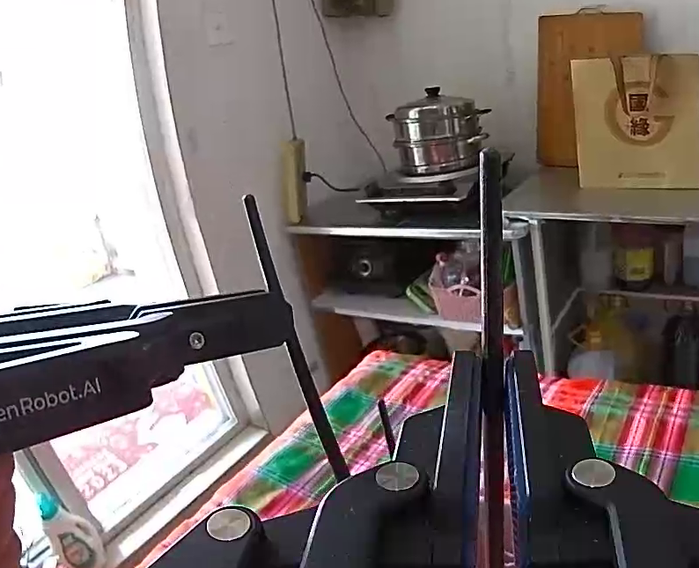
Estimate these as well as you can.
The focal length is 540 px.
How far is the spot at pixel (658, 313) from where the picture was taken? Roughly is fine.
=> Approximately 5 feet
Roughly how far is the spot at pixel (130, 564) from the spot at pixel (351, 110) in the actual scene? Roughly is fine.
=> Approximately 5 feet
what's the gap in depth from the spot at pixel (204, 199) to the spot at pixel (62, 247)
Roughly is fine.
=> Approximately 7 feet
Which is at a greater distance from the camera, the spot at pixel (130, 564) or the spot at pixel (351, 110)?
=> The spot at pixel (351, 110)
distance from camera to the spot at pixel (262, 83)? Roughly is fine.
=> Approximately 5 feet
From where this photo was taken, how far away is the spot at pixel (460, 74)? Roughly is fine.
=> Approximately 5 feet
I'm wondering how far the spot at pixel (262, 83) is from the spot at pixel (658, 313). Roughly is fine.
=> Approximately 4 feet
